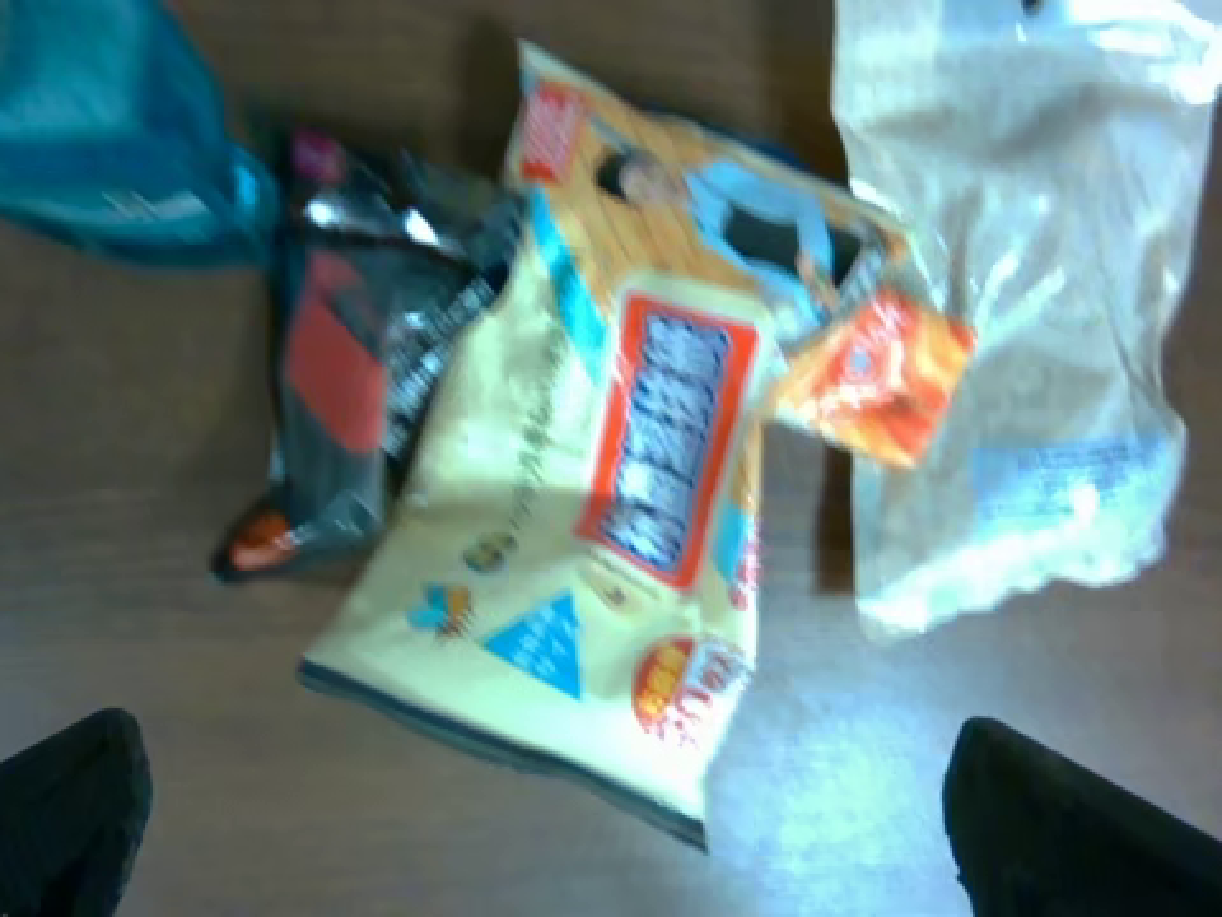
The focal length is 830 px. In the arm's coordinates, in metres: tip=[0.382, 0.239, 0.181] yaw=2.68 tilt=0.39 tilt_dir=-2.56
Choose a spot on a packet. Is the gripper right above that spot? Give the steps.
Packet: at (400, 230)
Spot straight below the gripper: (434, 512)
Gap right in the image ≈ -0.010 m
Gap up in the image ≈ 0.089 m
Image right, in the arm's axes = (cos(yaw), sin(yaw)) = (cos(2.68), sin(2.68)) = (-0.895, 0.445)
Image up, in the arm's axes = (-sin(yaw), cos(yaw)) = (-0.445, -0.895)
Move = gap right × image right + gap up × image up = -0.010 × (-0.895, 0.445) + 0.089 × (-0.445, -0.895) = (-0.031, -0.084) m
New position = tip + move = (0.382, 0.239) + (-0.031, -0.084) = (0.351, 0.155) m
Distance to move = √((-0.031)² + (-0.084)²) = 0.090 m
Lined up (within 0.02 m)? 0.090 ≥ 0.02, so no
